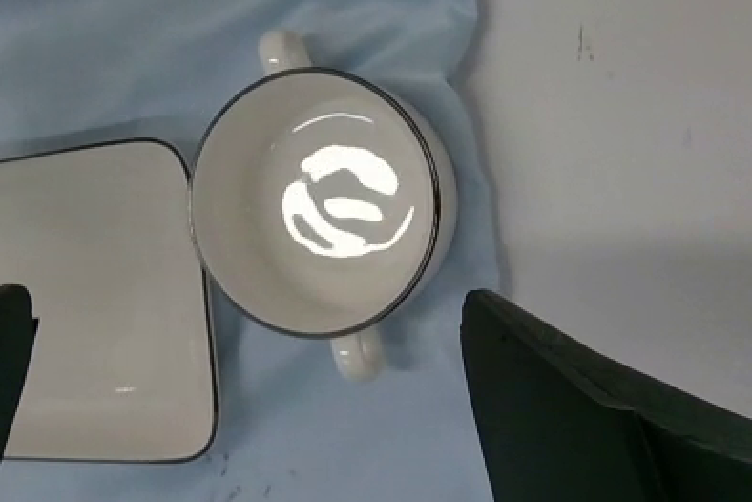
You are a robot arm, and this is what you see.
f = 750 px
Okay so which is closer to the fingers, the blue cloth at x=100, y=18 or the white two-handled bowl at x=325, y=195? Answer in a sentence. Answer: Between the blue cloth and the white two-handled bowl, the end effector is closest to the white two-handled bowl.
